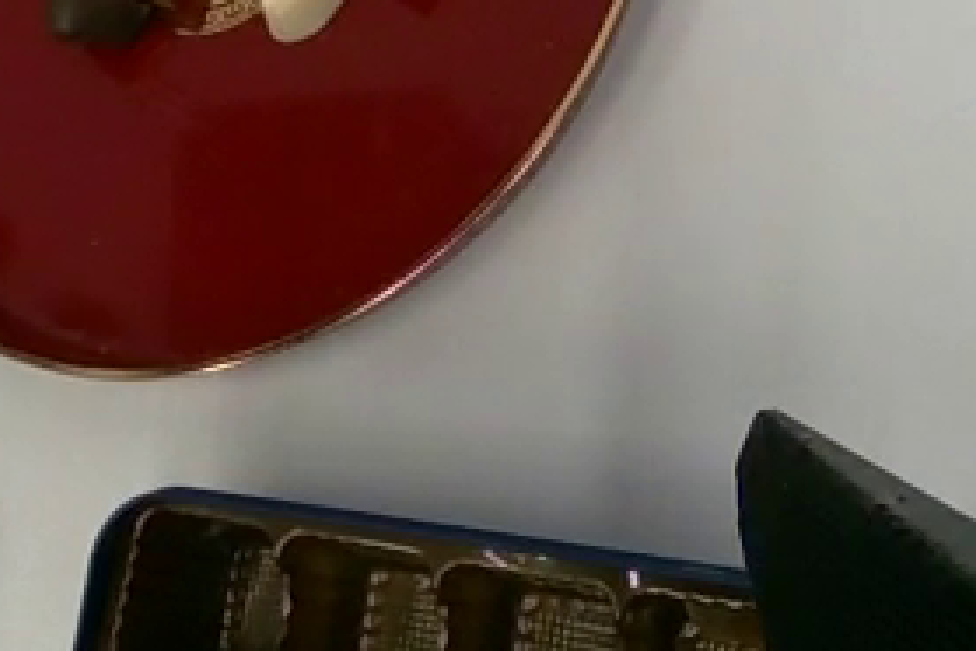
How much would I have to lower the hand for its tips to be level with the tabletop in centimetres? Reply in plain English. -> To bring its tips level with the tabletop, the hand must descend 21.9 centimetres.
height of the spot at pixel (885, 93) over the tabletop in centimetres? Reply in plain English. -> Relative to the tabletop, the height of the spot at pixel (885, 93) is 0.0 centimetres.
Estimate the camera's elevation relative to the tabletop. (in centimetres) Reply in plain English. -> The camera is 35.3 centimetres above the tabletop.
